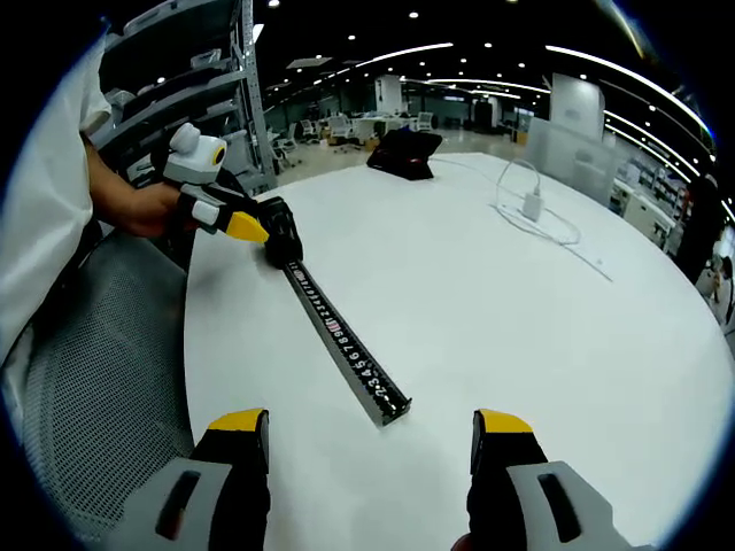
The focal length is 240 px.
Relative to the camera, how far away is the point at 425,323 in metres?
0.233

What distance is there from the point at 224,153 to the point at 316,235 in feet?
0.628

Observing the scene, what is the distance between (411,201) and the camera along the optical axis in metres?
0.443

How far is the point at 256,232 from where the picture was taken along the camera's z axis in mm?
222

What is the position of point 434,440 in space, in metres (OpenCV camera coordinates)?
(0.047, 0.110, 0.151)

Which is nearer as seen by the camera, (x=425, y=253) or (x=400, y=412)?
(x=400, y=412)

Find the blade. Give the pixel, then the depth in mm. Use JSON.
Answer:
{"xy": [340, 340], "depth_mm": 210}

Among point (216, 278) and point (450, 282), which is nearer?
point (450, 282)

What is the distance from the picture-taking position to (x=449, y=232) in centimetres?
35.5

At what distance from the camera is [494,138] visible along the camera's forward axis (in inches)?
173.28

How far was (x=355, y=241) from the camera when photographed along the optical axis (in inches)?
13.52

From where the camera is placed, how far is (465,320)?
0.232 metres

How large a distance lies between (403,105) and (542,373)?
20.266 ft

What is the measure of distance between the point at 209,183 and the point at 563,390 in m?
0.479

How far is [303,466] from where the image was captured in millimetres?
139

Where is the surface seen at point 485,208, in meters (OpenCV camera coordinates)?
(0.226, -0.164, 0.423)

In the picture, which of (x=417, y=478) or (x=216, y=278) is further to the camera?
(x=216, y=278)

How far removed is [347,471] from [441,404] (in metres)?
0.089
